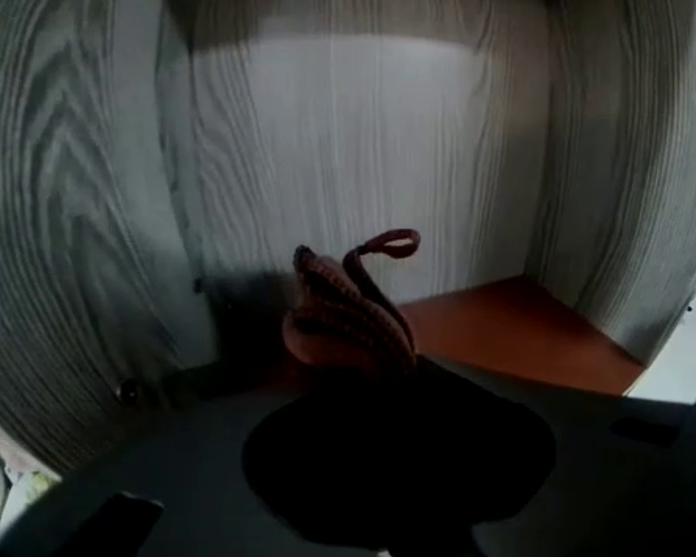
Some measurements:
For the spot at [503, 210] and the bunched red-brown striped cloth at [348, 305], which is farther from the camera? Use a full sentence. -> Between the spot at [503, 210] and the bunched red-brown striped cloth at [348, 305], the greater distance from the camera belongs to the spot at [503, 210].
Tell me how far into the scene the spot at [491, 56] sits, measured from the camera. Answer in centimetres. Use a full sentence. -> The spot at [491, 56] appears at a camera distance of 9.2 cm.
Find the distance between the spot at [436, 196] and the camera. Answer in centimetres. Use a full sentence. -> The spot at [436, 196] is at a depth of 13.9 cm.
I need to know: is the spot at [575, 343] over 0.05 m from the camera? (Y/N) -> Y
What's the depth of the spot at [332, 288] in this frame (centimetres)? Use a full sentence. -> The spot at [332, 288] sits 10.3 cm from the camera.
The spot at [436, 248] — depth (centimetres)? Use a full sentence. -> The spot at [436, 248] lies at roughly 15.8 cm from the camera.
